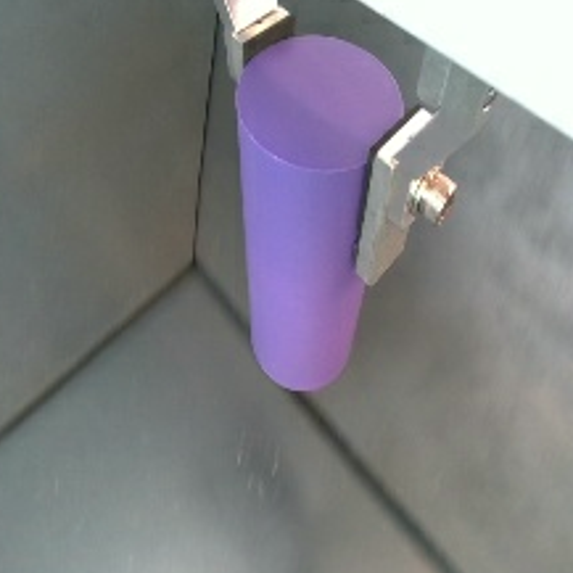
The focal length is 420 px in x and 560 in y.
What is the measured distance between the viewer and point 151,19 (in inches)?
11.63

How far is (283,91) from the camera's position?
12.9cm

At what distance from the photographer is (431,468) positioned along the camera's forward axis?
9.98 inches

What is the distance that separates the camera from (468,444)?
0.245 metres

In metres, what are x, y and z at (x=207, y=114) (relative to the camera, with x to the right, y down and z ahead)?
(-0.063, -0.102, 0.327)

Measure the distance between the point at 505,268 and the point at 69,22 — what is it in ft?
0.967

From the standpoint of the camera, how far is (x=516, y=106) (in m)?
0.238

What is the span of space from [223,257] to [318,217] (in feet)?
0.674

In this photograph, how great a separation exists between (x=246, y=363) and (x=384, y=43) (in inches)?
7.70

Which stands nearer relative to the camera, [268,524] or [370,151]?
[370,151]

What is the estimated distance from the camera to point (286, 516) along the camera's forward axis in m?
0.262

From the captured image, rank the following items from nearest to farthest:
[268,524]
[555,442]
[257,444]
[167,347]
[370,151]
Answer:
[370,151] → [555,442] → [268,524] → [257,444] → [167,347]

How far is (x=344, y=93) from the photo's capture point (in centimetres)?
12.8

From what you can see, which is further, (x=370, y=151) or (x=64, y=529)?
(x=64, y=529)

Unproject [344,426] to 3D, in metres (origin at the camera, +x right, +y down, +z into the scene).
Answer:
(0.039, 0.070, 0.276)

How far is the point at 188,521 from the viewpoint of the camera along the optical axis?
0.835ft

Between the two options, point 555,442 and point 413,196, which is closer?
point 413,196

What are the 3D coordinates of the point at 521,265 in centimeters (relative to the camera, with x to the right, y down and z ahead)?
(13.6, -0.9, 23.6)

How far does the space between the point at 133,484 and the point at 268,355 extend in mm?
136

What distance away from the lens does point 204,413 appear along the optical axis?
0.286 m

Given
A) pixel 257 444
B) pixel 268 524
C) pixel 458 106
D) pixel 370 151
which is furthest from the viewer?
pixel 257 444

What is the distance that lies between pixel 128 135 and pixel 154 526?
0.196 meters

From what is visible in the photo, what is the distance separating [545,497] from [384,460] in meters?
0.090
